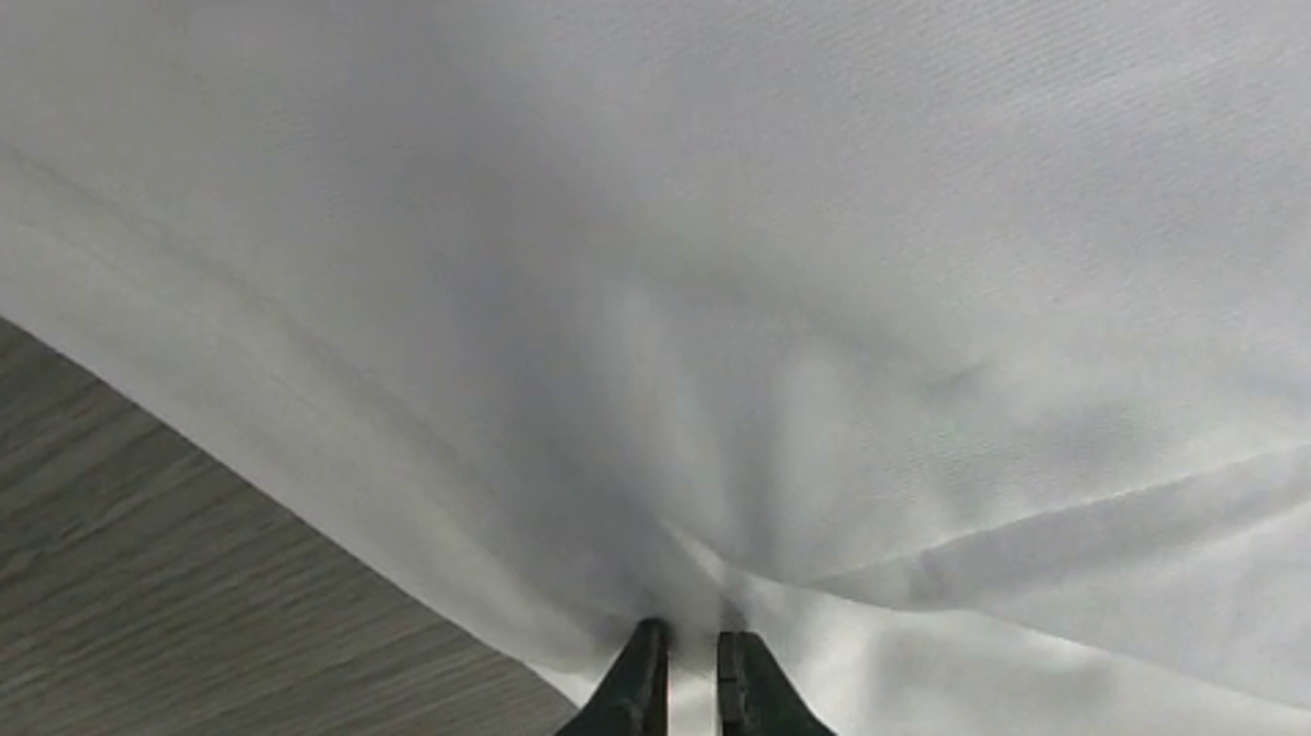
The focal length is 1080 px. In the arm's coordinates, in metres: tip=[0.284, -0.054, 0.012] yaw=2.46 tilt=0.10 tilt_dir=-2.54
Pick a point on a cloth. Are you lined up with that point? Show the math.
Cloth: pixel (1022, 285)
Spot straight below the gripper: (698, 643)
Gap right in the picture ≈ 0.028 m
Gap up in the picture ≈ 0.065 m
Picture right, in the arm's axes = (cos(yaw), sin(yaw)) = (cos(2.46), sin(2.46)) = (-0.777, 0.630)
Picture up, in the arm's axes = (-sin(yaw), cos(yaw)) = (-0.630, -0.777)
Move = gap right * picture right + gap up * picture up = 0.028 * (-0.777, 0.630) + 0.065 * (-0.630, -0.777) = (-0.063, -0.033) m
Target = tip + move = (0.284, -0.054) + (-0.063, -0.033) = (0.221, -0.087) m
Distance to move = sqrt((-0.063)^2 + (-0.033)^2) = 0.071 m
Lined up (within 0.02 m)? 0.071 >= 0.02, so no
